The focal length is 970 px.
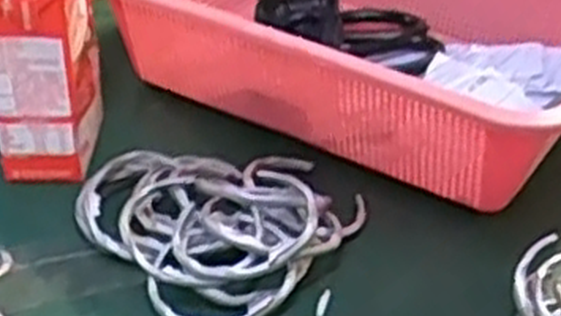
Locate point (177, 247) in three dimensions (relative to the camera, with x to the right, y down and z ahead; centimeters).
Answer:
(-4.7, 4.1, 44.4)

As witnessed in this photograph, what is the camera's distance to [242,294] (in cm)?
42.9

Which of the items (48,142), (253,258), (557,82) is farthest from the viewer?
(557,82)

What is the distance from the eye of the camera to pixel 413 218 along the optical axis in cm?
49.1

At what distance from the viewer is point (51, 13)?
1.504 ft

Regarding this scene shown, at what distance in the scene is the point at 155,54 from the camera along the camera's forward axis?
559 mm

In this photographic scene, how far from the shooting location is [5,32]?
0.460 meters

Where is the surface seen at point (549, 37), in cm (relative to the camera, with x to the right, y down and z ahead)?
(17.2, -7.7, 60.8)

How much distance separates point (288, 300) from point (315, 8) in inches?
8.91

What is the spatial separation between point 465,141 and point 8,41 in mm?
222

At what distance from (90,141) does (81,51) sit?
0.160ft

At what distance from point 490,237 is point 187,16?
0.197 metres

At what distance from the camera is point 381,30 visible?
645 millimetres

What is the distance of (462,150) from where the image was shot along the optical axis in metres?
0.468

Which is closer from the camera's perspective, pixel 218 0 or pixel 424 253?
pixel 424 253

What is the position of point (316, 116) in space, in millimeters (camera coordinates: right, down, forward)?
(19, -22, 513)

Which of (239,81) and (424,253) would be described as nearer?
(424,253)

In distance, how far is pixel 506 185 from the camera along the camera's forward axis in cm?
47.4

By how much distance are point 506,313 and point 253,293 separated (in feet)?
0.375

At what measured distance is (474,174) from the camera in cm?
47.3

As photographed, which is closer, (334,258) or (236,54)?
(334,258)

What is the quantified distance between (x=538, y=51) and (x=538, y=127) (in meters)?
0.159

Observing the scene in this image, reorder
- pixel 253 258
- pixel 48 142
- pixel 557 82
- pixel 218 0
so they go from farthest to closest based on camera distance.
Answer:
1. pixel 218 0
2. pixel 557 82
3. pixel 48 142
4. pixel 253 258
